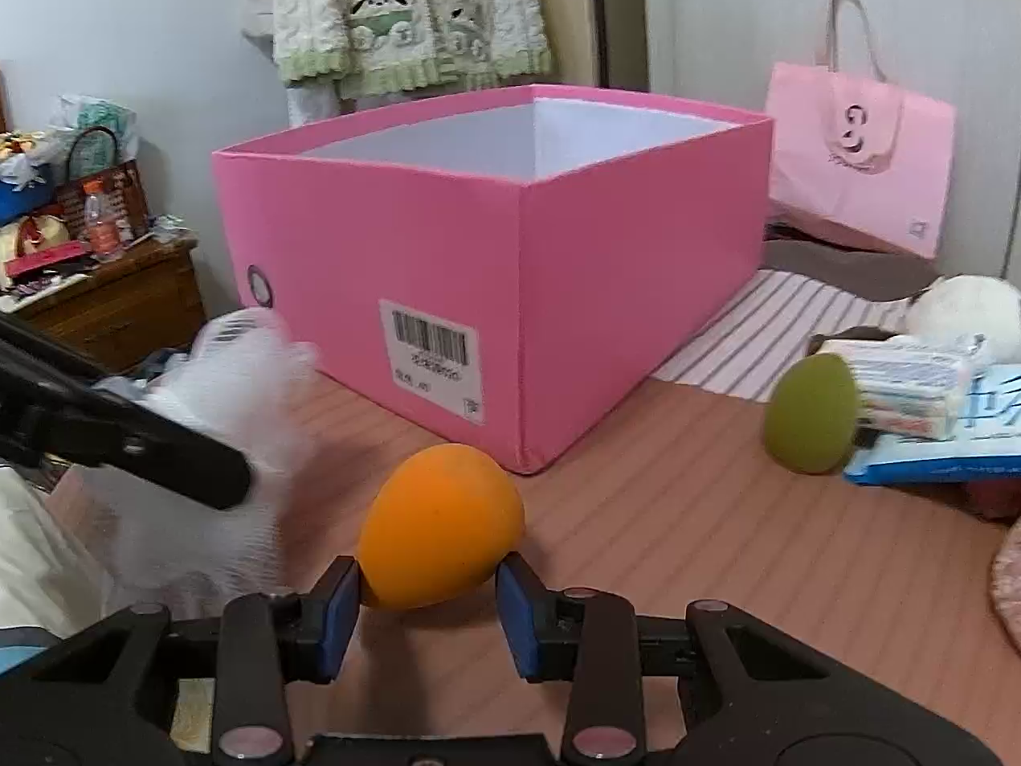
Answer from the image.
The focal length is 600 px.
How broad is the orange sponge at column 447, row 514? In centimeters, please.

~3.4 centimeters

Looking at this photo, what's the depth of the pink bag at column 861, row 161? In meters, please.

~0.633 meters

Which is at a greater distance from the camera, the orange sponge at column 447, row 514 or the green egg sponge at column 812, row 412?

the green egg sponge

